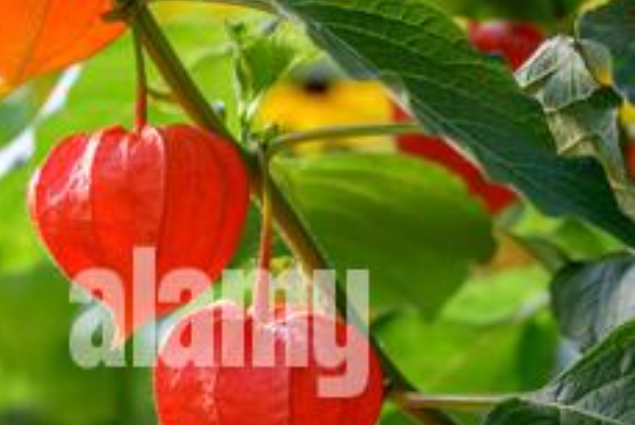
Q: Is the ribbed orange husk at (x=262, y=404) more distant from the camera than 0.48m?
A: yes
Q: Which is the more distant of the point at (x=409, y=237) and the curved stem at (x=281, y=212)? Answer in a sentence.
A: Of the point at (x=409, y=237) and the curved stem at (x=281, y=212), the more distant from the viewpoint is the point at (x=409, y=237).
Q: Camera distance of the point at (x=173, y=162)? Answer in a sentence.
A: In this image, the depth of the point at (x=173, y=162) is roughly 0.683m.
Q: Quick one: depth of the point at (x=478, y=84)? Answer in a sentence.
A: The z-distance from the camera to the point at (x=478, y=84) is 0.672m.
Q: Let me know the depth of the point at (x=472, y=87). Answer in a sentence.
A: Relative to the camera, the point at (x=472, y=87) sits at a depth of 0.671m.
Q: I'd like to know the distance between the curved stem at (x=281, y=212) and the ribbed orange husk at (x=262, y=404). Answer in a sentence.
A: A straight line from the curved stem at (x=281, y=212) to the ribbed orange husk at (x=262, y=404) would be 0.065m long.
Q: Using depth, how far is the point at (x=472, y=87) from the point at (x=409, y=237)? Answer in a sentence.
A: The distance of the point at (x=472, y=87) from the point at (x=409, y=237) is about 0.192m.
